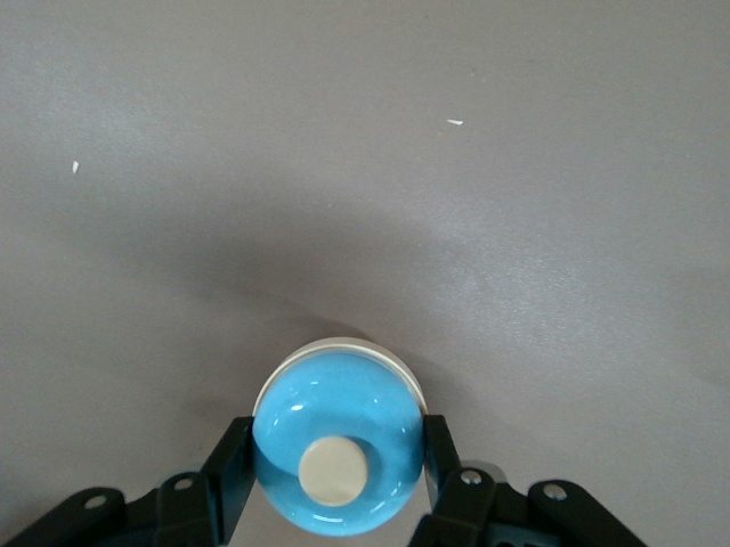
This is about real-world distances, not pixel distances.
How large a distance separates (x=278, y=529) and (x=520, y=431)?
0.113 meters

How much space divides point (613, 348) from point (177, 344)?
185 millimetres

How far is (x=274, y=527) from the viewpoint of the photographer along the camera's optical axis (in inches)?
7.57

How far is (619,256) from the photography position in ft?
0.594

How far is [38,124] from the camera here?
7.52 inches

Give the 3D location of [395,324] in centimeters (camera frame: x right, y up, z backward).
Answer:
(1.2, -2.1, -18.6)

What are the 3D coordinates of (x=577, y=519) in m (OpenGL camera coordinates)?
(0.046, -0.053, -0.095)

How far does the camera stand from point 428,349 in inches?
7.32

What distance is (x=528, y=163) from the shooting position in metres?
0.182

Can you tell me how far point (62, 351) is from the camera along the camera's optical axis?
194mm

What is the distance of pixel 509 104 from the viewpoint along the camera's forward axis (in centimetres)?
18.1

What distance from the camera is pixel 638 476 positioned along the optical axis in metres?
0.184

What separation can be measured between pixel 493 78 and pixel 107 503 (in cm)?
19.3

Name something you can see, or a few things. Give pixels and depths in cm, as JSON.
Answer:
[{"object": "blue bell", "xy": [338, 454], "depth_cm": 12.3}]

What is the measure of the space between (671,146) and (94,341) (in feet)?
0.848
